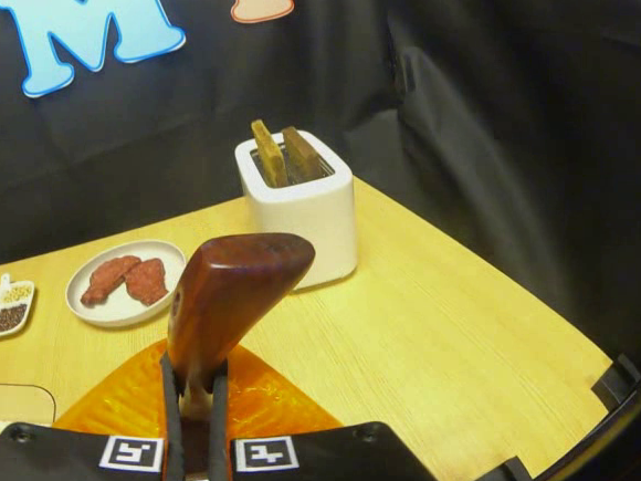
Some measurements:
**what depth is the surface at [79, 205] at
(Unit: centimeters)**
Roughly 65.0 cm.

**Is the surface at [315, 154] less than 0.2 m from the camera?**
nope

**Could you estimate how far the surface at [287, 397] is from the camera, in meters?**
Close to 0.106 m.

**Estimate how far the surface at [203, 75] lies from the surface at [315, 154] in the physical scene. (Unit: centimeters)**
approx 46.9 cm

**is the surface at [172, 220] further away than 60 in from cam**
nope

